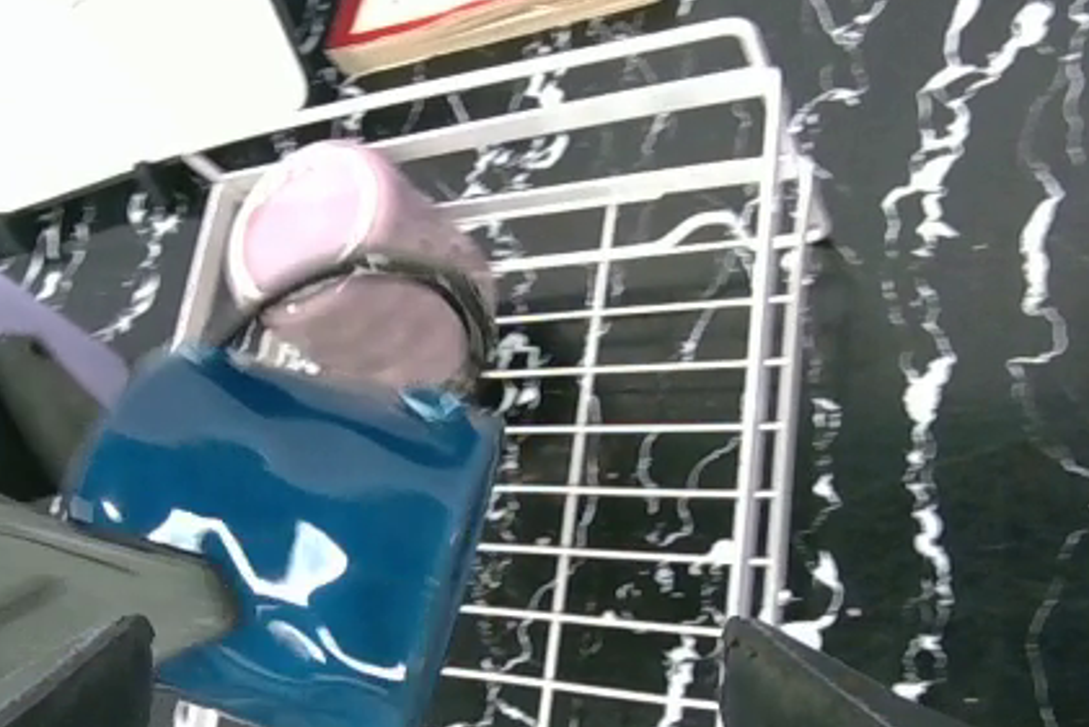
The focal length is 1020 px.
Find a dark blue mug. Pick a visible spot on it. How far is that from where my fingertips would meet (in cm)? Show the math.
Where the fingertips would meet: pixel (427, 645), depth ≈ 14.9 cm
Dark blue mug: pixel (334, 495), depth ≈ 21.0 cm
Forward = object depth − fingertip depth = 21.0 − 14.9 = 6.1 cm
Right of the fingertips ≈ -2.0 cm
Down from the fingertips ≈ -2.3 cm
Straight-line distance = √(forward² + right² + down²) = √(6.1² + (-2.0)² + (-2.3)²) = 6.8 cm
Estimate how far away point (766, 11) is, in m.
0.48
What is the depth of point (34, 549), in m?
0.21
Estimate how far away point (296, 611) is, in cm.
20.8
